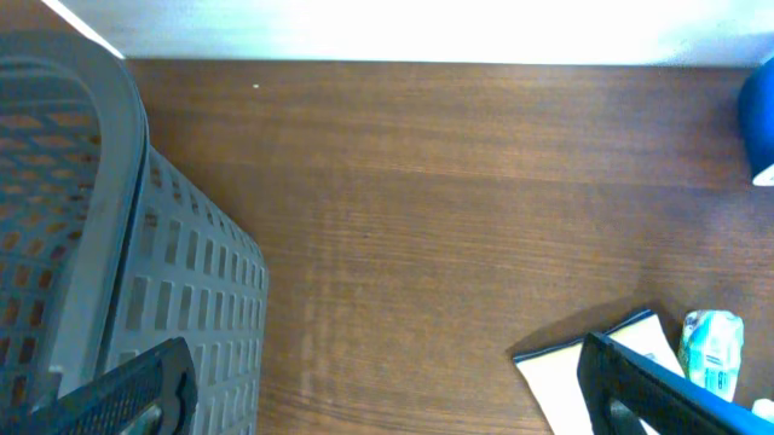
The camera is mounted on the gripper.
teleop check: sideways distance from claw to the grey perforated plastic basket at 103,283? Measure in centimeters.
left 11.5
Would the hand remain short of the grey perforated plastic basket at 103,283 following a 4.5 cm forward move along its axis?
Yes.
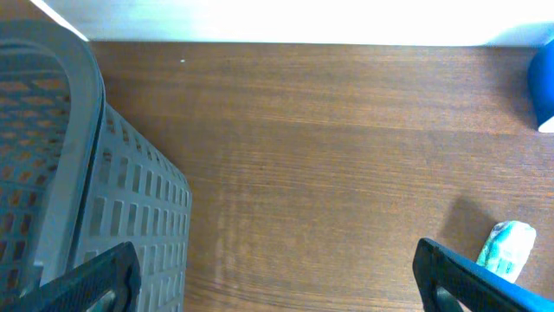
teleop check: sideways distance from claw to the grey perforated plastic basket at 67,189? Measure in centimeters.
left 12.0
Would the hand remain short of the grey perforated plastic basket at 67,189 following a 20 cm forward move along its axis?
No.
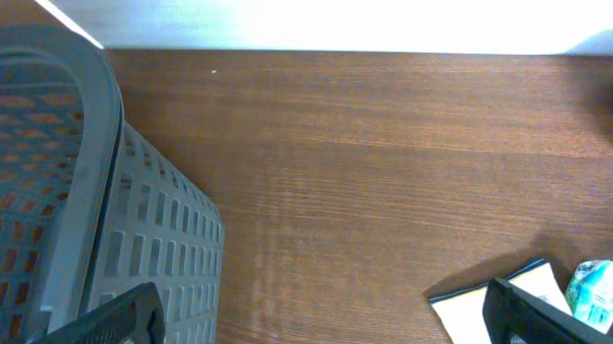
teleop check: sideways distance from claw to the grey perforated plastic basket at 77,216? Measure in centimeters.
left 12.2
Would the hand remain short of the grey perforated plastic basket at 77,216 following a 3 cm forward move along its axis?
Yes.
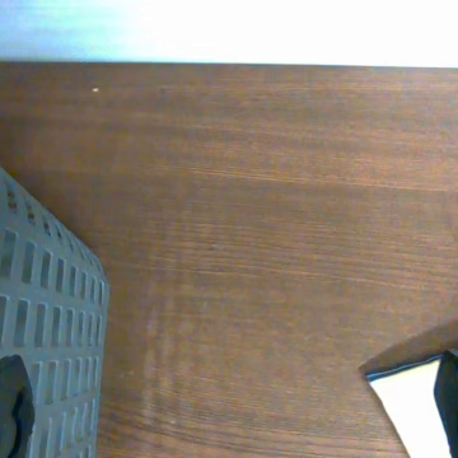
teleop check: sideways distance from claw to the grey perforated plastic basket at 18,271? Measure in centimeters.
left 12.8
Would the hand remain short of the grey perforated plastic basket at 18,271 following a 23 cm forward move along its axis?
No.
